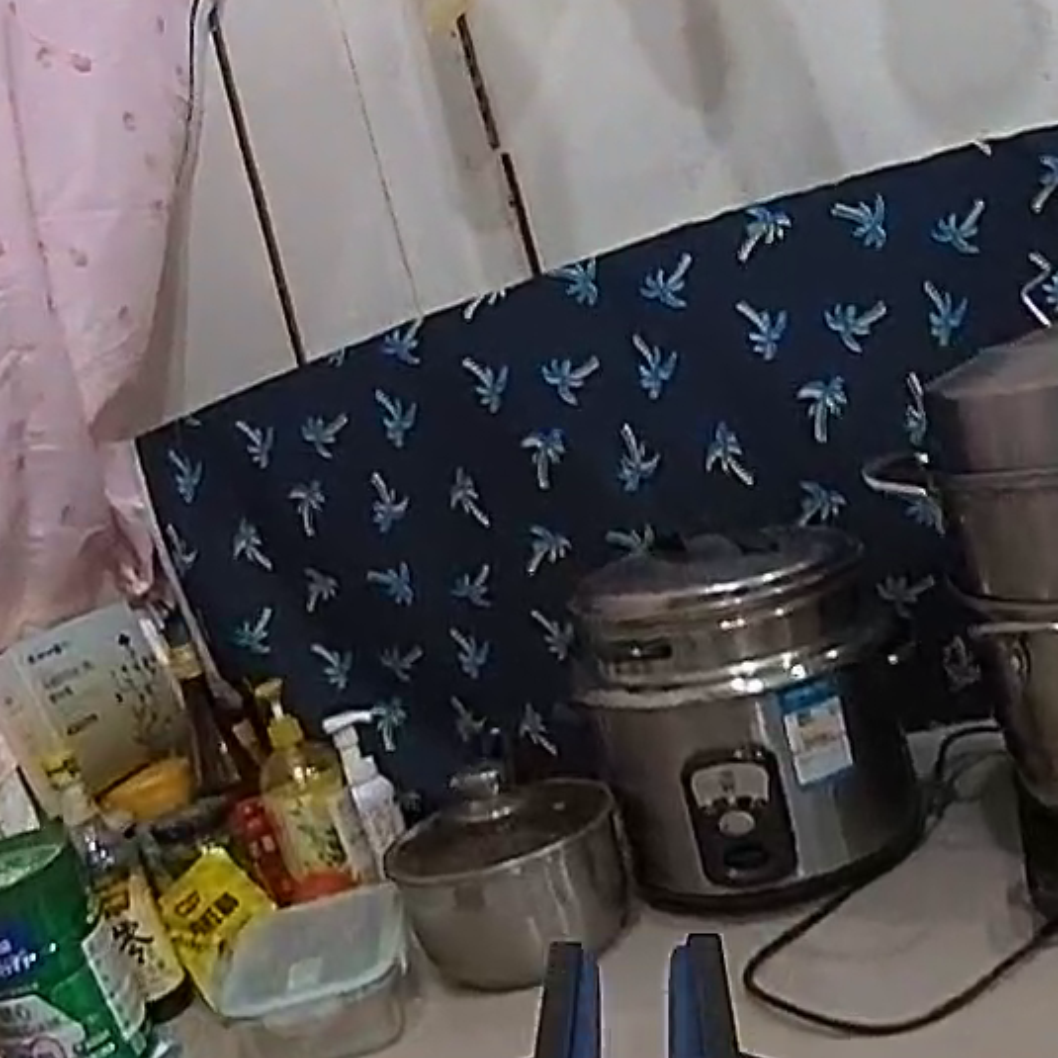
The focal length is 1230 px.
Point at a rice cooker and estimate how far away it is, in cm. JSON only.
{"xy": [732, 667], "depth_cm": 87.7}
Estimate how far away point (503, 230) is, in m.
1.206
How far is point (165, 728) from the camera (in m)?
1.232
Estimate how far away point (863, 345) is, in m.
1.048
